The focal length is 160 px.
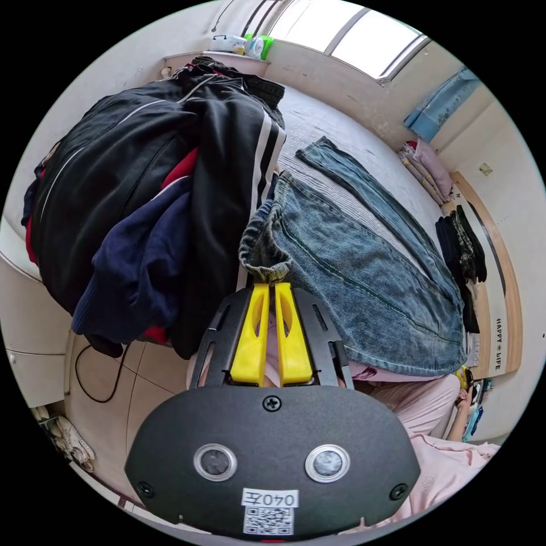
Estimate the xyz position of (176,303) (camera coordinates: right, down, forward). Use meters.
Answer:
(-0.103, 0.027, 0.148)

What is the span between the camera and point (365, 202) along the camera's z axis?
36.4cm

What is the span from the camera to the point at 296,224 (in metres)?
0.239

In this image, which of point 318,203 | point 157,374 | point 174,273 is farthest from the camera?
point 157,374

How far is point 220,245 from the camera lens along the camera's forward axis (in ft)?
0.522

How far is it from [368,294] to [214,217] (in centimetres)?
27.0

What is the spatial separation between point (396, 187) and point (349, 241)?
69.0 centimetres

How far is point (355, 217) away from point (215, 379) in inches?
15.24

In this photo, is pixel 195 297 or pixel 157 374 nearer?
pixel 195 297

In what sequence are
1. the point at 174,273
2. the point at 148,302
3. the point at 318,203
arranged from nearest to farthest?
the point at 148,302
the point at 174,273
the point at 318,203

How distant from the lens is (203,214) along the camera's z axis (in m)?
0.146

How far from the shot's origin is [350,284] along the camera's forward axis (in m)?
0.253

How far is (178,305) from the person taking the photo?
0.152 meters

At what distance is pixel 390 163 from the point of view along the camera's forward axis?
2.567 ft

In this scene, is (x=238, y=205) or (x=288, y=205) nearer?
(x=238, y=205)

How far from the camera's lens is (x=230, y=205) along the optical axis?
0.158 meters

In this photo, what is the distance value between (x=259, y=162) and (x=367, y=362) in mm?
341

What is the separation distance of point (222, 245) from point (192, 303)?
0.069 meters

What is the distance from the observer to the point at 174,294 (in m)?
0.144

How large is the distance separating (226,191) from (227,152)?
0.054 m

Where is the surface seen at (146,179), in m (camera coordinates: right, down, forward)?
(-0.131, -0.101, 0.112)

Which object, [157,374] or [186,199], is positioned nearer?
[186,199]

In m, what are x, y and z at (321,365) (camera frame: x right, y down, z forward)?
(0.021, 0.039, 0.064)
